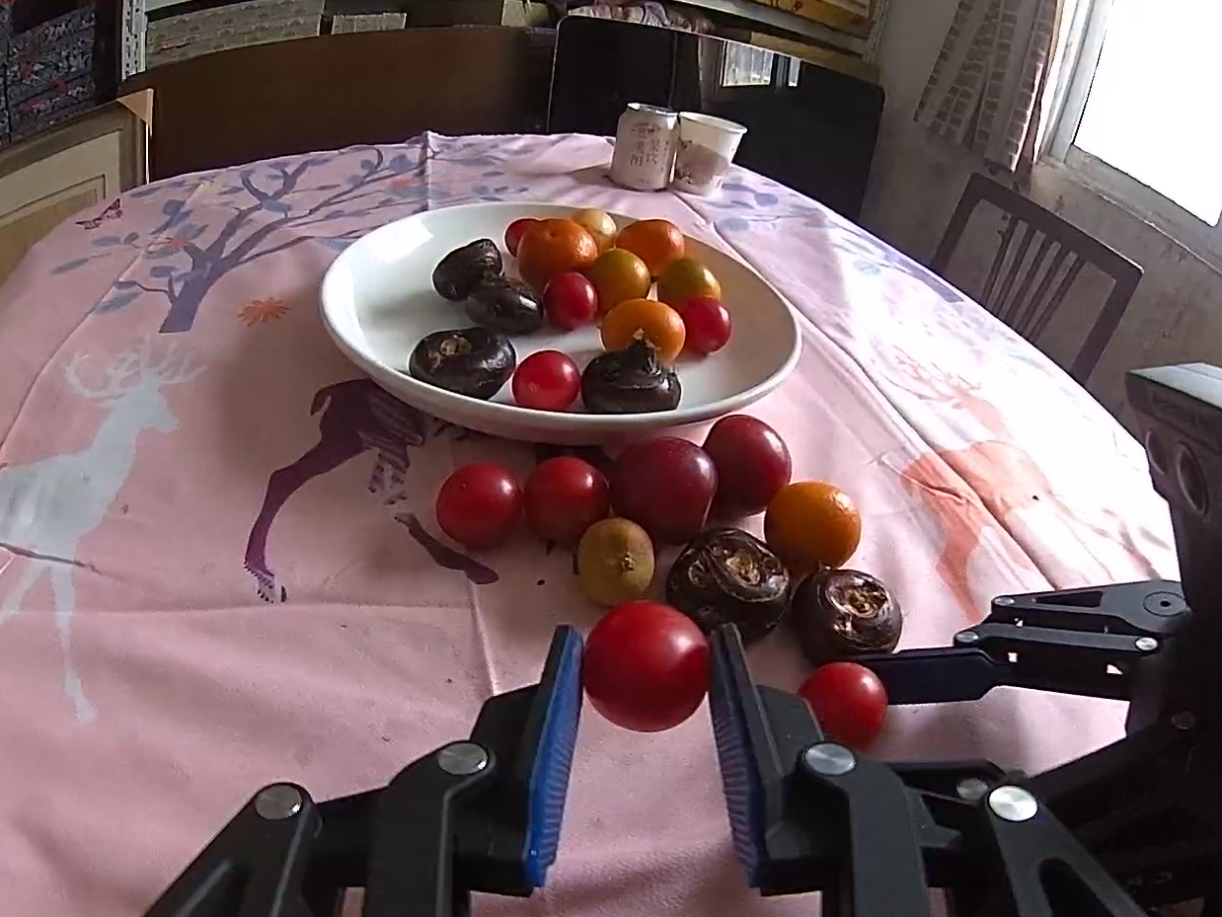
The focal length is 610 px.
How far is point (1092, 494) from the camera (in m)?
0.316
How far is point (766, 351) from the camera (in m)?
0.314
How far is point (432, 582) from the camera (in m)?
0.198
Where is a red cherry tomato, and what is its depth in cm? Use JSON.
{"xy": [646, 665], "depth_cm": 11.7}
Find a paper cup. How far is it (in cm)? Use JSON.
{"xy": [710, 152], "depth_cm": 56.6}
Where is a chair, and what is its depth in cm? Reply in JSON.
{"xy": [1035, 280], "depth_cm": 82.9}
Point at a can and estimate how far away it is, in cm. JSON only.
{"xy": [646, 146], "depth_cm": 55.0}
